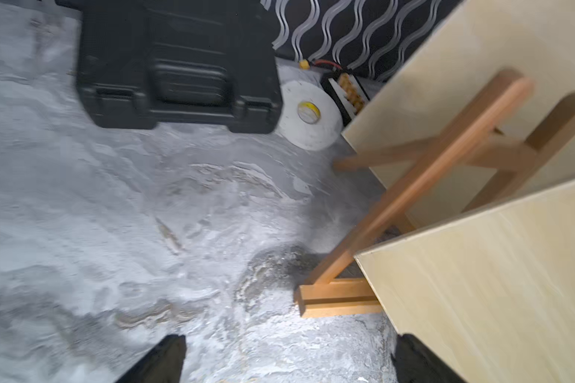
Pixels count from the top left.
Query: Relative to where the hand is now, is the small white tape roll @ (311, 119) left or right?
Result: Right, I think.
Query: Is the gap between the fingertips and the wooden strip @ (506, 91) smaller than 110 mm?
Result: No
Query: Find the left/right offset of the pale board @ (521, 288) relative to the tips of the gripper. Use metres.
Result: It comes to 0.135 m right.
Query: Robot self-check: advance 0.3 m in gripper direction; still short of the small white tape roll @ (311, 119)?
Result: Yes
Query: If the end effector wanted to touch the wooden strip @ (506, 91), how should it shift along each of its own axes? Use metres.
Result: You'd move 0.120 m right, 0.080 m up and 0.090 m forward.
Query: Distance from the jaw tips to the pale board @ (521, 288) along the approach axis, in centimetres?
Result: I'd say 4.9 cm.
